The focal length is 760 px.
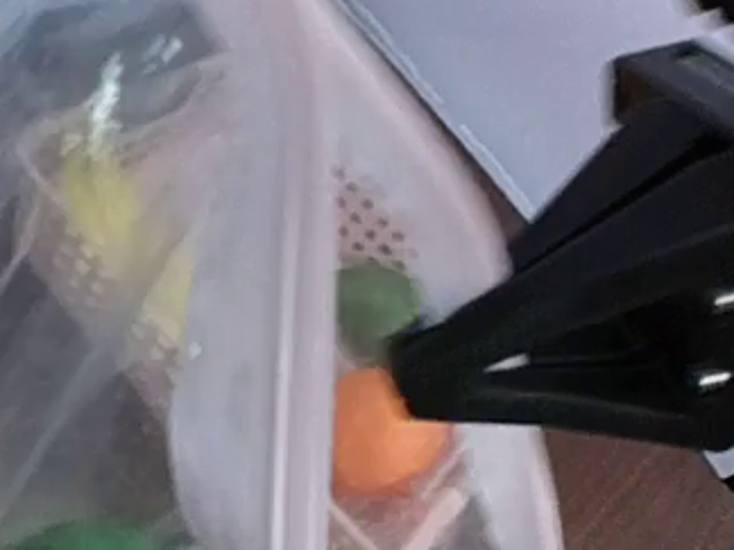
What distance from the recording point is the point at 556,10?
670 millimetres

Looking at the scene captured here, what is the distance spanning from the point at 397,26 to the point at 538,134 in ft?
0.626

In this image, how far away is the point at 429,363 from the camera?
0.150 metres

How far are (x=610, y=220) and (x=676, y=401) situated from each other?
1.66 inches

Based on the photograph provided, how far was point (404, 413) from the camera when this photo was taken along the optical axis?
156mm

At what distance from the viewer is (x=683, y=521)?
0.589 m

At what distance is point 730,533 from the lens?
2.026 ft

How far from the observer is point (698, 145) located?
15.0 cm

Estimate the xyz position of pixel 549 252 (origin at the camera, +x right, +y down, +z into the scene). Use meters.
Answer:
(0.036, -0.004, 0.150)

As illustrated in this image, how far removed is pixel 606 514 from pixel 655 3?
1.415ft

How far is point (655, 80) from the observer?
6.61 inches

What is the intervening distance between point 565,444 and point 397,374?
1.479ft

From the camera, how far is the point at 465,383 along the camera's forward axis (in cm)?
15.0

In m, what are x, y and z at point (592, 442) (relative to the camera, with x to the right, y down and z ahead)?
(0.181, 0.133, 0.582)

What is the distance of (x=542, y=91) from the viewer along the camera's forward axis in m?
0.709

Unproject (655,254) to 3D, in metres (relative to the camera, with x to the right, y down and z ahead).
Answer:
(0.052, -0.004, 0.130)
